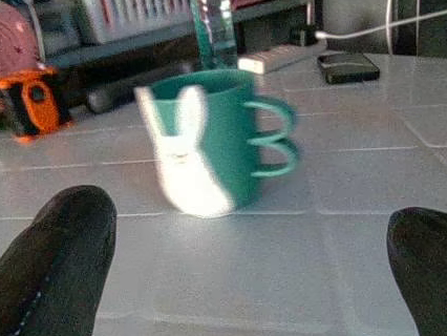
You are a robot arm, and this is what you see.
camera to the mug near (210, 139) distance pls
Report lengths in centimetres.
26.0 centimetres
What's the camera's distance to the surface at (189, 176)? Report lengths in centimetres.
27.4 centimetres
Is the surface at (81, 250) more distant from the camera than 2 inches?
yes
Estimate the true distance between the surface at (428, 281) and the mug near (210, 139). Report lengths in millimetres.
188 millimetres
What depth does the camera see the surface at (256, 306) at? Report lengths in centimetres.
21.5 centimetres
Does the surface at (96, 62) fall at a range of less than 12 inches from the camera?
no
